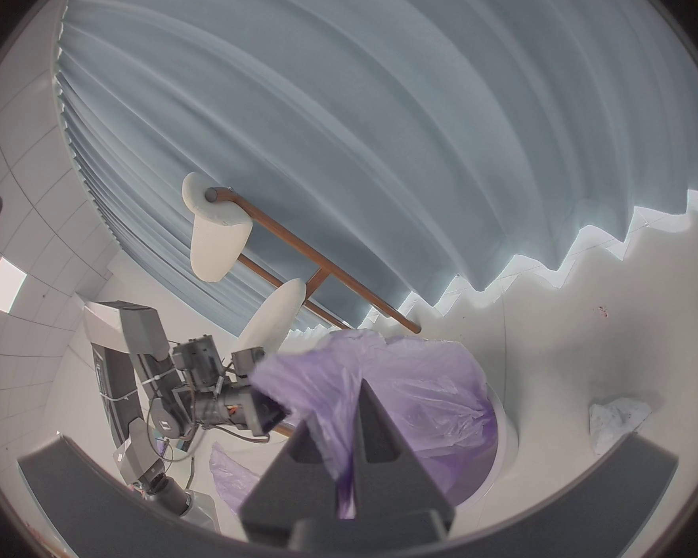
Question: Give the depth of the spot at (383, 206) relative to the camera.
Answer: 52.1 cm

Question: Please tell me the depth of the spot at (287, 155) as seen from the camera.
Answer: 42.4 cm

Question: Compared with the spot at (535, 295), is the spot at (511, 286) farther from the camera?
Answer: Yes

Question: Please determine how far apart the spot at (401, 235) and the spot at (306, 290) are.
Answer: 30.1 cm

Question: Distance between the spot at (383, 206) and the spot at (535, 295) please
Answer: 46.7 cm

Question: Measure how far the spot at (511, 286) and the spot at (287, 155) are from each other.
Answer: 68.6 cm

